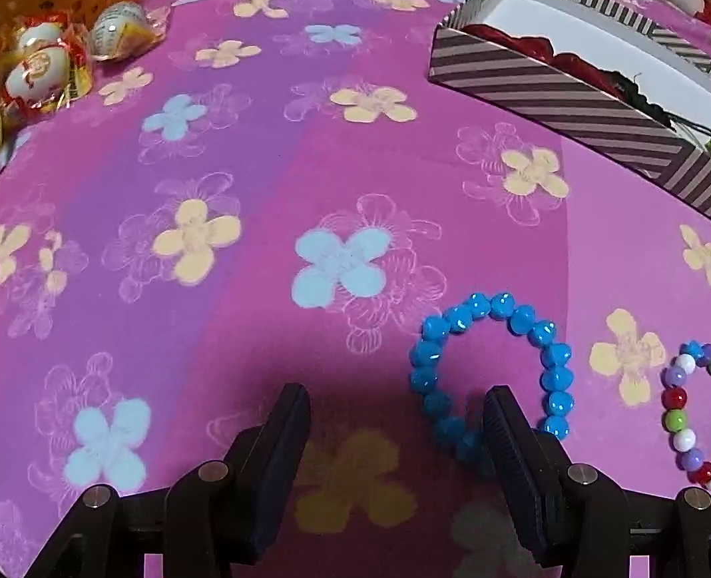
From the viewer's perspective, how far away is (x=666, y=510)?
58mm

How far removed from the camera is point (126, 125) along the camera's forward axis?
0.20m

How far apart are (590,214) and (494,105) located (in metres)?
0.08

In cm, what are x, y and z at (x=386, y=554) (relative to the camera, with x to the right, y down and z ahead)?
(0.8, 7.9, 10.4)

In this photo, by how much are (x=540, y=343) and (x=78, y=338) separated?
17.6cm

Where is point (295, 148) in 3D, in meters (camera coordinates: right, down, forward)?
(-0.028, -0.065, 0.182)

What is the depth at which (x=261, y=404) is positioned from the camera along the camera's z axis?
0.13 metres

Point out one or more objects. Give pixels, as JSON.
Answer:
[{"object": "blue bracelet", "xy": [490, 375]}]

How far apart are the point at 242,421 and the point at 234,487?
0.05 meters

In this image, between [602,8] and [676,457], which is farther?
[602,8]

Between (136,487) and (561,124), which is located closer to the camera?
(136,487)

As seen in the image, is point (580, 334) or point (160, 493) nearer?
point (160, 493)

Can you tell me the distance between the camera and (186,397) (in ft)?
0.42

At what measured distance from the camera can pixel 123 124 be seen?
7.74 inches

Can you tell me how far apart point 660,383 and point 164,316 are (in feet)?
0.64

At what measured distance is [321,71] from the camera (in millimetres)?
215

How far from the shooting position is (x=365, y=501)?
11.2 cm

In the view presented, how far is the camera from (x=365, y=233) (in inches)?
6.27
